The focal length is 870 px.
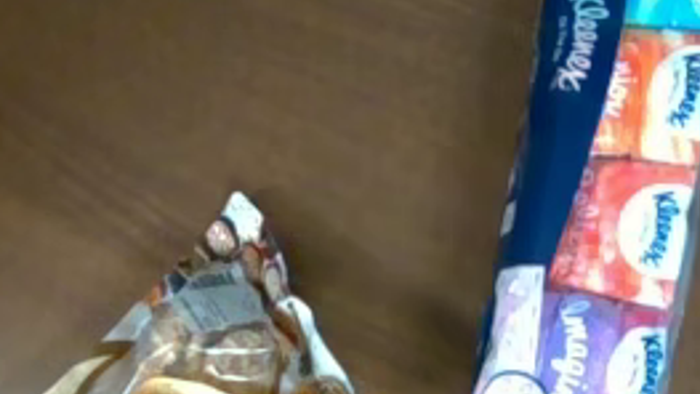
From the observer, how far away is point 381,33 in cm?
44.7

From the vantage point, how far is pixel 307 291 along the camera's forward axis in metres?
0.42

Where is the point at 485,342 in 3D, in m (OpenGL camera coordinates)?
(0.052, -0.058, -0.350)

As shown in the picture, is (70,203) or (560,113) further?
(70,203)

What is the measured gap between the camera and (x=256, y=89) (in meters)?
0.45

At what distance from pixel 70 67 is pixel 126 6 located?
0.05 metres

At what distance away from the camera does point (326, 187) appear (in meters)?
0.43

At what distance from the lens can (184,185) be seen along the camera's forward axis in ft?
1.45

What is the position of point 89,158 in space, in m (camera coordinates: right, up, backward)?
(-0.141, 0.021, -0.456)

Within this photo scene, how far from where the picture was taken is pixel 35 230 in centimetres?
45.1

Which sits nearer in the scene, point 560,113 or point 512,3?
point 560,113

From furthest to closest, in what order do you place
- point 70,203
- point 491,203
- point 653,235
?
point 70,203 > point 491,203 > point 653,235

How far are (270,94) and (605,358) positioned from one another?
8.25 inches

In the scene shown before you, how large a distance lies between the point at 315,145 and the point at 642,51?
0.15 metres

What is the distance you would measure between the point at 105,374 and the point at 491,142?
21.5 centimetres

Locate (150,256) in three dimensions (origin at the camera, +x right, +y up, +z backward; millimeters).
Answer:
(-103, -31, -436)

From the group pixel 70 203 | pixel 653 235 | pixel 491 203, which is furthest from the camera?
pixel 70 203

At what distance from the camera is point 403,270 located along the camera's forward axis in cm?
41.5

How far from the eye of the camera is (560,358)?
0.34 m

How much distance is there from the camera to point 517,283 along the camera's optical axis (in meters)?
0.35

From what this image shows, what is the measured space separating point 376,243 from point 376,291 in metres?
0.02

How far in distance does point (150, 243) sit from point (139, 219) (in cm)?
1.4
